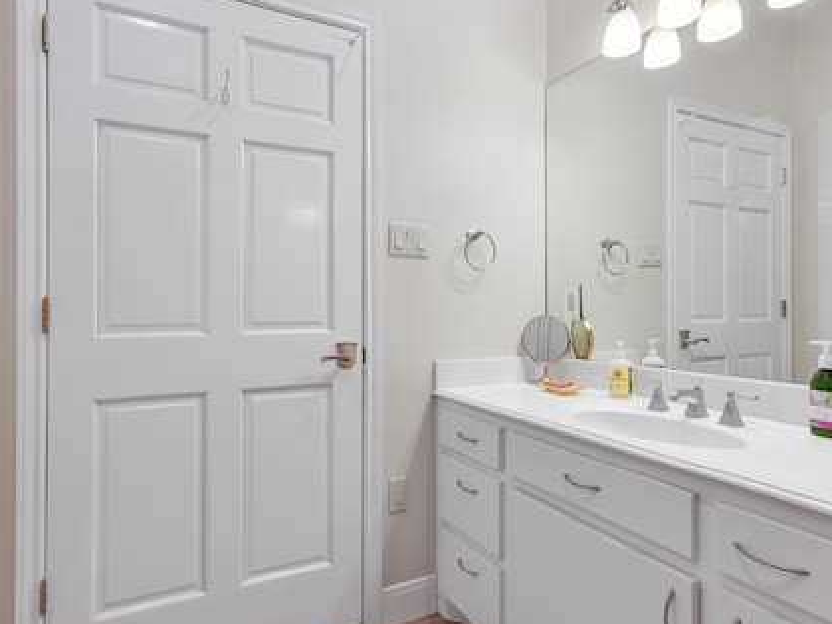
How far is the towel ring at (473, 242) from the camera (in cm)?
189.4
